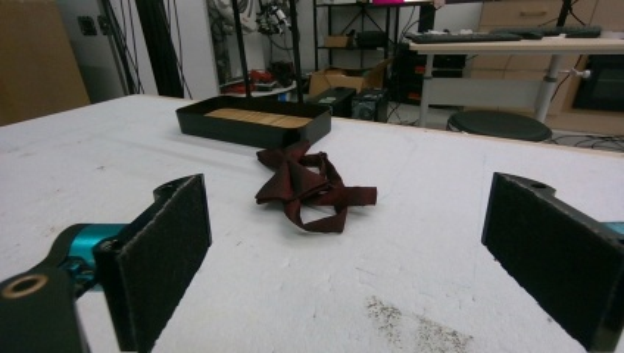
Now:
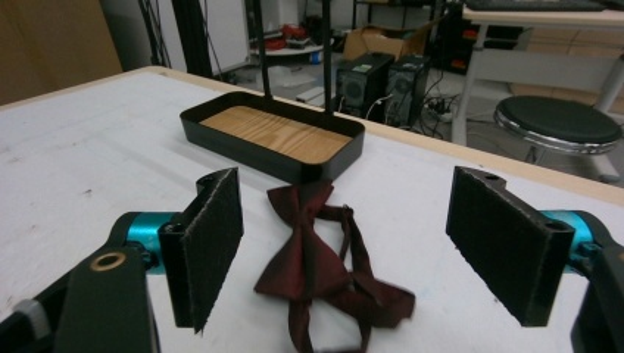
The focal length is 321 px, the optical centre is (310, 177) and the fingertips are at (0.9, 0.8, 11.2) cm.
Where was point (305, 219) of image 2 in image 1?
[290, 158]
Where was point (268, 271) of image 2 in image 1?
[264, 188]
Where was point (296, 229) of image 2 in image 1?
[283, 165]
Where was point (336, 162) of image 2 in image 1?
[310, 128]
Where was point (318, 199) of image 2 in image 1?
[299, 149]
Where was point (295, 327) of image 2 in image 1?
[289, 210]
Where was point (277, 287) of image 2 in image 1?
[273, 193]
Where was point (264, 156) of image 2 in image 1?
[251, 134]
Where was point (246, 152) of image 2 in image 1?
[235, 134]
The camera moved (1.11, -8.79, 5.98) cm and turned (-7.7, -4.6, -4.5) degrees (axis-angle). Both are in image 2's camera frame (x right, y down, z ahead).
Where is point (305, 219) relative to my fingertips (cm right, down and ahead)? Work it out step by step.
Same point in image 1: (290, 158)
Lens distortion: small
With the camera's turn undone = (290, 158) rotated by (7.7, 4.6, 4.5) degrees = (319, 114)
Disparity in y = 114 - 219 = -105 px
Pixels from centre = 114 - 177 = -63 px
Depth = (focal length * move down - pixels from centre * move ahead) / disparity = (321 * (-8.79) - (-63) * 5.98) / (-105) = (-2821.59 - (-376.74)) / (-105) = -2444.85 / (-105) = 23.3 cm
Right of the camera = (x - centre x) * depth / focal length = (305 - 310) * 23.3 / 321 = -0.4 cm
Down from the camera = (y - centre y) * depth / focal length = (219 - 177) * 23.3 / 321 = 3.0 cm
Offset = (right, down, depth) - fingertips = (-0.4, 3.0, 23.3) - (0.9, 0.8, 11.2) = (-1.3, 2.2, 12.1) cm
If I closed now, would that point be between the fingertips? no
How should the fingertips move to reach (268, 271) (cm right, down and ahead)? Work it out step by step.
Same point in image 1: (264, 188)
Lens distortion: small
With the camera's turn undone = (264, 188) rotated by (7.7, 4.6, 4.5) degrees = (291, 142)
Disparity in y = 142 - 271 = -129 px
Pixels from centre = 142 - 177 = -35 px
Depth = (focal length * move down - pixels from centre * move ahead) / disparity = (321 * (-8.79) - (-35) * 5.98) / (-129) = (-2821.59 - (-209.3)) / (-129) = -2612.29 / (-129) = 20.3 cm
Right of the camera = (x - centre x) * depth / focal length = (268 - 310) * 20.3 / 321 = -2.7 cm
Down from the camera = (y - centre y) * depth / focal length = (271 - 177) * 20.3 / 321 = 5.9 cm
Offset = (right, down, depth) - fingertips = (-2.7, 5.9, 20.3) - (0.9, 0.8, 11.2) = (-3.6, 5.1, 9.1) cm
If I closed now, would that point be between the fingertips? no
